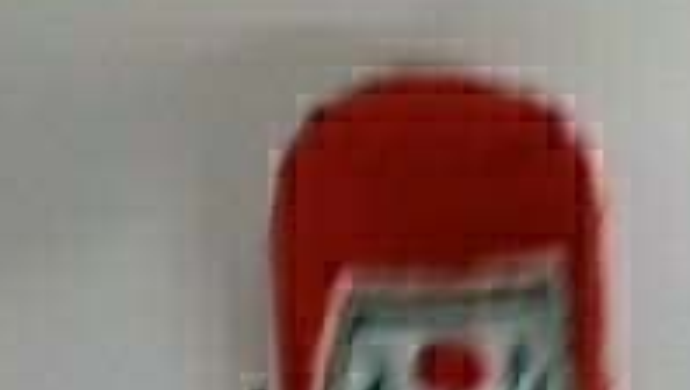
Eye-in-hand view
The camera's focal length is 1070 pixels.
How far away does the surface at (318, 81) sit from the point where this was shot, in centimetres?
~22.6 centimetres

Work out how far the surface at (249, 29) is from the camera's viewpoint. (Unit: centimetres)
~22.8 centimetres

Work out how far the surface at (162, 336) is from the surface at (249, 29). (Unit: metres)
~0.067 metres

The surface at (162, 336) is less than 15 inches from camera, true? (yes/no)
yes

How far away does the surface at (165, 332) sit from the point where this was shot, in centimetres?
~21.9 centimetres

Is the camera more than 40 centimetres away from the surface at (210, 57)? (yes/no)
no

